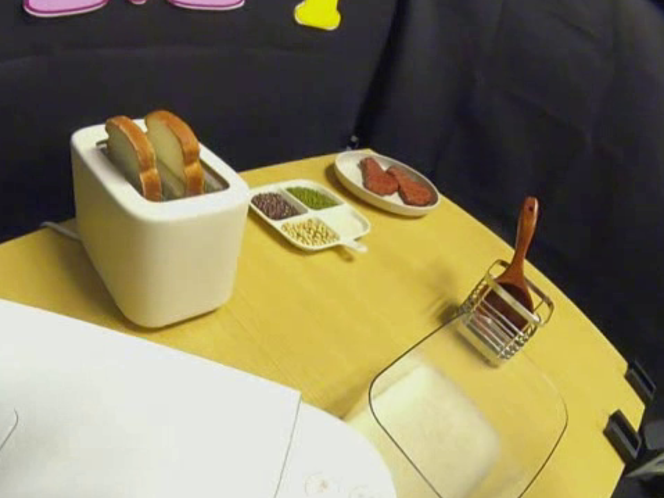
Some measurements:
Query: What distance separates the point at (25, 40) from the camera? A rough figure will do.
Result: approximately 39 centimeters
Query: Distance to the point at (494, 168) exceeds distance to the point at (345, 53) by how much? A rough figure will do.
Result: approximately 43 centimeters
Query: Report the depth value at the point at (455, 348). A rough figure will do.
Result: approximately 54 centimeters
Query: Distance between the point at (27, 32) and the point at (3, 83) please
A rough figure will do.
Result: approximately 8 centimeters
